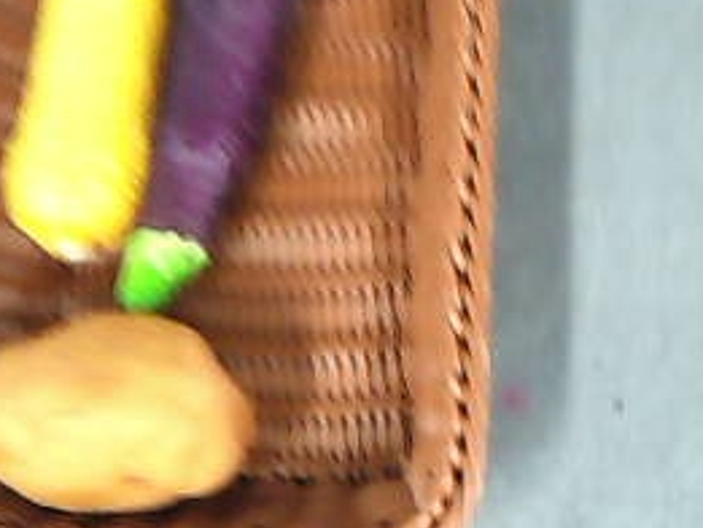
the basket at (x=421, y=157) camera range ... 424 millimetres
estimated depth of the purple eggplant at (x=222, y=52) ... 418 millimetres
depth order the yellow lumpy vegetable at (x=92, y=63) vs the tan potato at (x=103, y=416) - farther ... the yellow lumpy vegetable
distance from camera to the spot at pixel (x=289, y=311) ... 432 millimetres
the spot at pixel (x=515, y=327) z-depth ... 418 millimetres
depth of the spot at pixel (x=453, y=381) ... 353 millimetres
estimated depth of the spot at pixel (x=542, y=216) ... 425 millimetres
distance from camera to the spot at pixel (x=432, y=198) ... 393 millimetres
